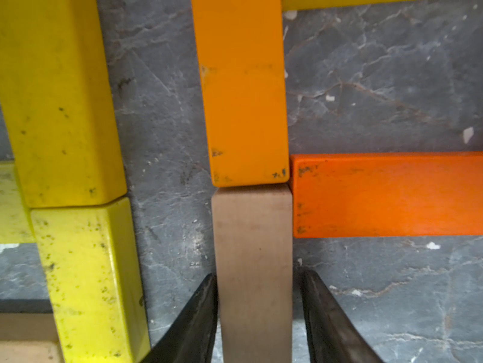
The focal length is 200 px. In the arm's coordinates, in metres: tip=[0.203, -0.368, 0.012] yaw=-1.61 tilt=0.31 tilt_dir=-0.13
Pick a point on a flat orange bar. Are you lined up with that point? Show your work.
Flat orange bar: at (415, 194)
Where the gripper would land: (259, 288)
Error right in the picture ≈ 0.056 m
Error up in the picture ≈ 0.046 m
Picture right, in the arm's axes = (cos(yaw), sin(yaw)) = (cos(-1.61), sin(-1.61)) = (-0.039, -0.999)
Picture up, in the arm's axes = (-sin(yaw), cos(yaw)) = (0.999, -0.039)
Move = error right × picture right + error up × picture up = 0.056 × (-0.039, -0.999) + 0.046 × (0.999, -0.039) = (0.044, -0.058) m
Target = tip + move = (0.203, -0.368) + (0.044, -0.058) = (0.247, -0.426) m
Length of the move = √(0.044² + (-0.058)²) = 0.073 m
Lined up (within 0.02 m)? 0.073 ≥ 0.02, so no
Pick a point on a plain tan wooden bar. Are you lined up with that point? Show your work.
Plain tan wooden bar: at (254, 251)
Where the gripper would land: (259, 288)
Error right in the picture ≈ -0.003 m
Error up in the picture ≈ 0.026 m
Picture right, in the arm's axes = (cos(yaw), sin(yaw)) = (cos(-1.61), sin(-1.61)) = (-0.039, -0.999)
Picture up, in the arm's axes = (-sin(yaw), cos(yaw)) = (0.999, -0.039)
Move = error right × picture right + error up × picture up = -0.003 × (-0.039, -0.999) + 0.026 × (0.999, -0.039) = (0.026, 0.002) m
Target = tip + move = (0.203, -0.368) + (0.026, 0.002) = (0.229, -0.366) m
Length of the move = √(0.026² + 0.002²) = 0.026 m
Lined up (within 0.02 m)? 0.026 ≥ 0.02, so no
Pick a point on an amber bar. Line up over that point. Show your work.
Amber bar: at (242, 93)
Where the gripper would land: (259, 288)
Error right in the picture ≈ -0.006 m
Error up in the picture ≈ 0.079 m
Picture right, in the arm's axes = (cos(yaw), sin(yaw)) = (cos(-1.61), sin(-1.61)) = (-0.039, -0.999)
Picture up, in the arm's axes = (-sin(yaw), cos(yaw)) = (0.999, -0.039)
Move = error right × picture right + error up × picture up = -0.006 × (-0.039, -0.999) + 0.079 × (0.999, -0.039) = (0.079, 0.003) m
Target = tip + move = (0.203, -0.368) + (0.079, 0.003) = (0.282, -0.365) m
Length of the move = √(0.079² + 0.003²) = 0.079 m
Lined up to begin with (within 0.02 m)? 0.079 ≥ 0.02, so no
